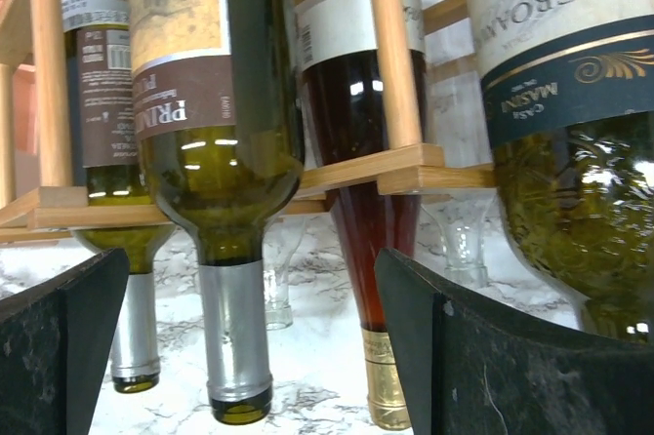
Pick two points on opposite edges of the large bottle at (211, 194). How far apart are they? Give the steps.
Real size ≈ 5.8 cm
Opposite edges: (154, 198), (296, 189)
Size in pixels = √((296 − 154)² + (198 − 189)²) = 142 px
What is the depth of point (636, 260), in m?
0.15
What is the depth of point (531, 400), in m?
0.06
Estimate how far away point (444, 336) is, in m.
0.09
